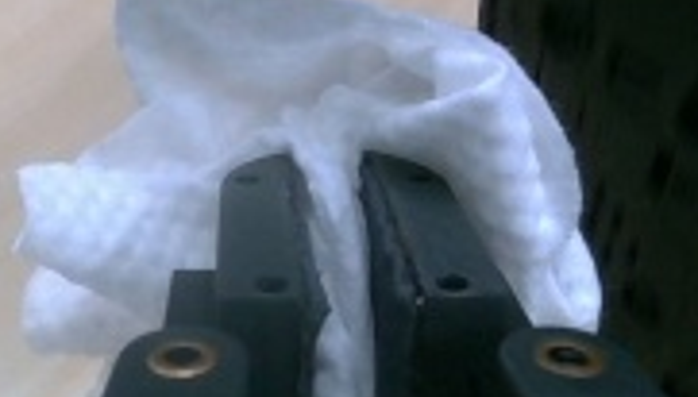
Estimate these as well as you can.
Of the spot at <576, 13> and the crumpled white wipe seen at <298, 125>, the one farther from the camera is the spot at <576, 13>.
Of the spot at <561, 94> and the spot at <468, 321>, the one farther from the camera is the spot at <561, 94>.
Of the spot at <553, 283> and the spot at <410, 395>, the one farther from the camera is the spot at <553, 283>.
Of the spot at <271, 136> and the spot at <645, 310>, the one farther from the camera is the spot at <645, 310>.
